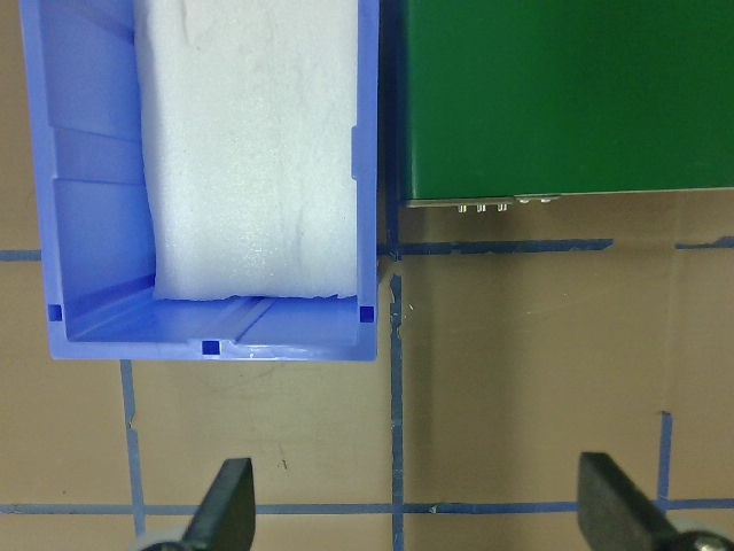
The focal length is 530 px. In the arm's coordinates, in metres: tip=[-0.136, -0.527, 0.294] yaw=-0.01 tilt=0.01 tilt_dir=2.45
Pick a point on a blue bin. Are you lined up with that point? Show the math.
Blue bin: pixel (106, 315)
Where the gripper would land: (390, 307)
Error right in the picture ~ -0.198 m
Error up in the picture ~ 0.013 m
Picture right, in the arm's axes = (cos(yaw), sin(yaw)) = (cos(-0.01), sin(-0.01)) = (1.000, -0.010)
Picture up, in the arm's axes = (-sin(yaw), cos(yaw)) = (0.010, 1.000)
Move = error right * picture right + error up * picture up = -0.198 * (1.000, -0.010) + 0.013 * (0.010, 1.000) = (-0.198, 0.015) m
New position = tip + move = (-0.136, -0.527) + (-0.198, 0.015) = (-0.334, -0.512) m
Distance to move = sqrt((-0.198)**2 + 0.015**2) = 0.199 m
Lined up (within 0.02 m)? 0.199 >= 0.02, so no
